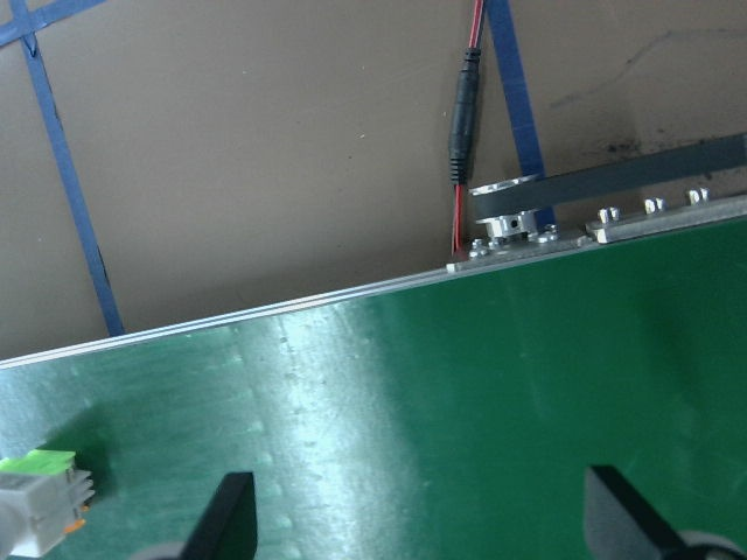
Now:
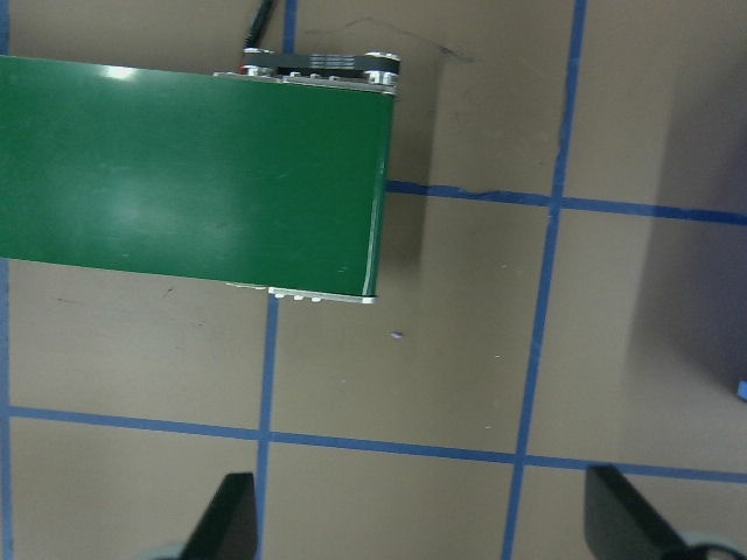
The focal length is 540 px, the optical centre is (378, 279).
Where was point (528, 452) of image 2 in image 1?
out of view
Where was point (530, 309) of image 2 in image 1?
out of view
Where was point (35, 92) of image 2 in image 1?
[163, 383]
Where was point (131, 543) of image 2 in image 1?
out of view
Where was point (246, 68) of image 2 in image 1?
[487, 222]
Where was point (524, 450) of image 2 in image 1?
out of view
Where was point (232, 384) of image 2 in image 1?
out of view
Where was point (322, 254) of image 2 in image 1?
out of view
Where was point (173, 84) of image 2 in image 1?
[377, 308]
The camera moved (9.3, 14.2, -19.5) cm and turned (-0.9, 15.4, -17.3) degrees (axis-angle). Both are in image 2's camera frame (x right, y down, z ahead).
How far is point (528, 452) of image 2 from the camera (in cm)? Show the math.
In image 1: out of view, so can't triangulate
Estimated depth ≈ 50.4 cm
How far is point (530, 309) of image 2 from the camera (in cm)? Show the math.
In image 1: out of view, so can't triangulate
Estimated depth ≈ 48.4 cm
